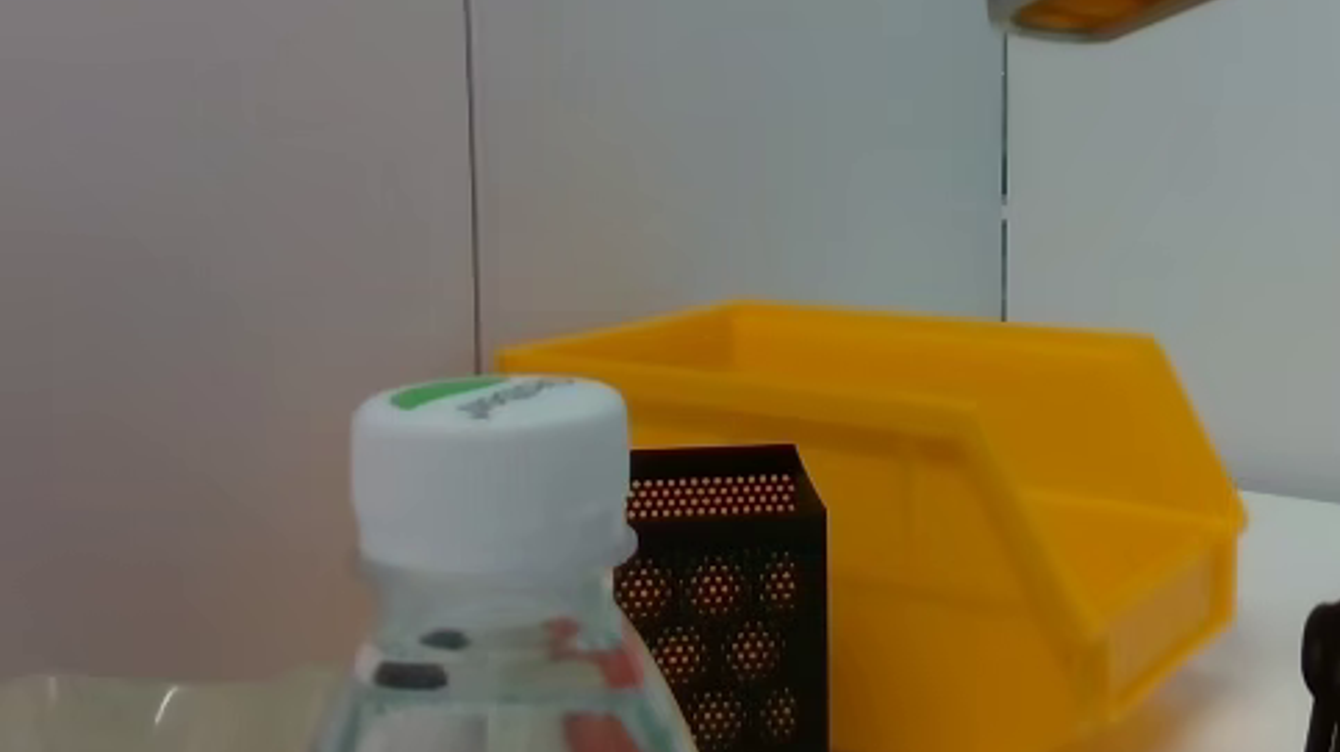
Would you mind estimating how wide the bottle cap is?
1.2 inches
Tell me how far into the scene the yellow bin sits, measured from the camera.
19.2 inches
